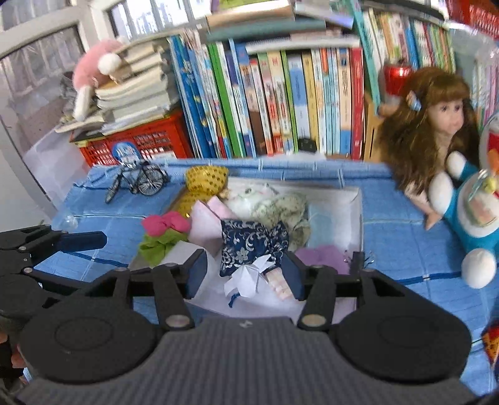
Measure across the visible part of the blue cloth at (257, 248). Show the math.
Actual size ≈ 8.4 cm
Edges: (222, 247), (287, 249)
Apparent size = √((287 - 222)² + (249 - 247)²) = 65 px
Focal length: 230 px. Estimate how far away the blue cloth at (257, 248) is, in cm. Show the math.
Distance from the camera = focal length · actual size / apparent size = 230 · 8.4 / 65 = 29.7 cm
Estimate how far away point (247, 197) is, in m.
0.36
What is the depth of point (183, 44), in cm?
33.9
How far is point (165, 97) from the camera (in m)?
0.40
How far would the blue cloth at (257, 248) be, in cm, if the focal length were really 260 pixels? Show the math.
Distance from the camera = focal length · actual size / apparent size = 260 · 8.4 / 65 = 33.6 cm
